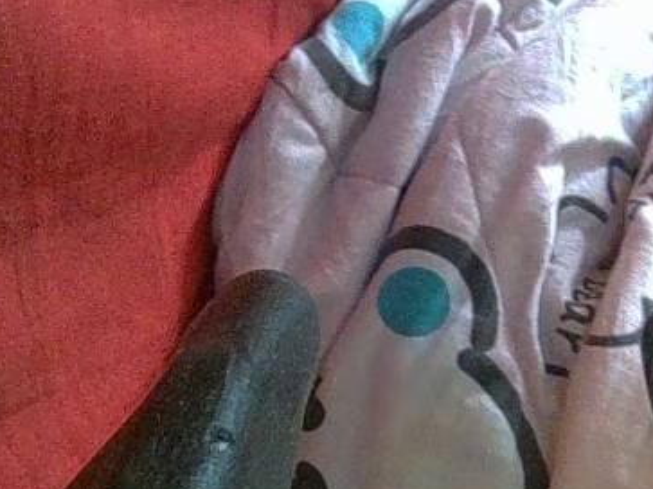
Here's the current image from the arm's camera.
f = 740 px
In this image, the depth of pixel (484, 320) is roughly 0.251 m.
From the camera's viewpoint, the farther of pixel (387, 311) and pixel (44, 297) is pixel (387, 311).
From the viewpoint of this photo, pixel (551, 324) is 0.253 m away.
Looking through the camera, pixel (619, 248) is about 0.263 m away.
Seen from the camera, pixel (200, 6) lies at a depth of 0.186 m.
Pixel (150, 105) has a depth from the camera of 0.188 m.
